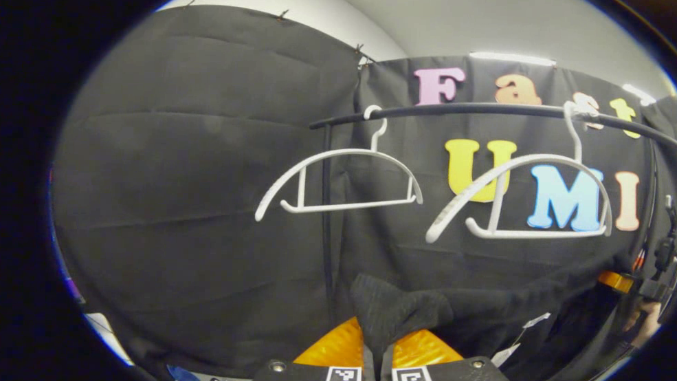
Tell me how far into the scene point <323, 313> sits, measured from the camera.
101.4 cm.

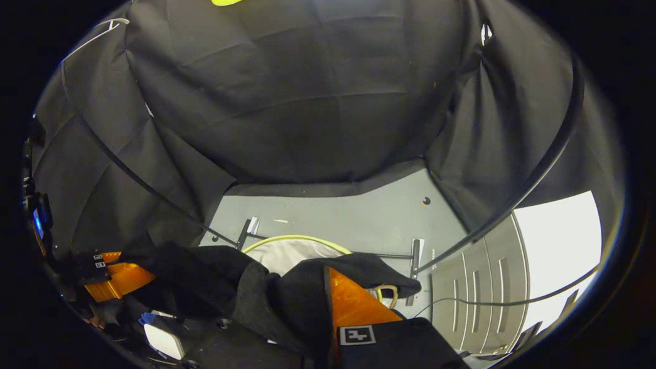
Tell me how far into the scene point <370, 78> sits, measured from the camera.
65.1 cm.

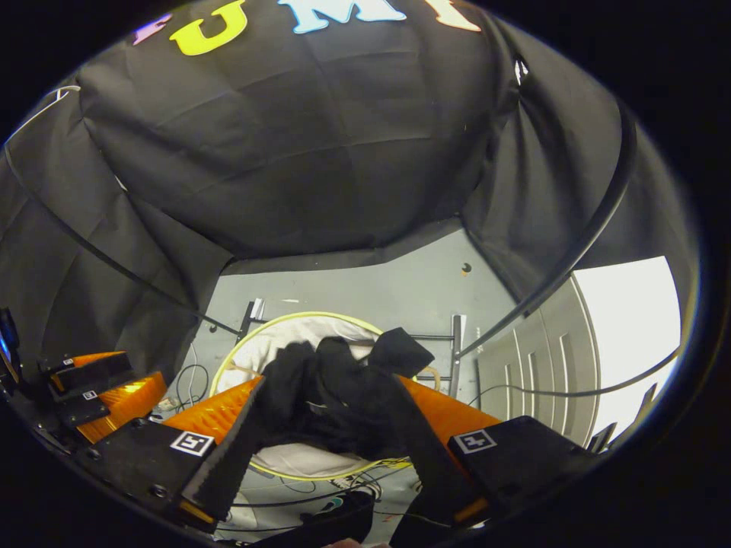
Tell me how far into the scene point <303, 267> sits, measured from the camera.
120.0 cm.

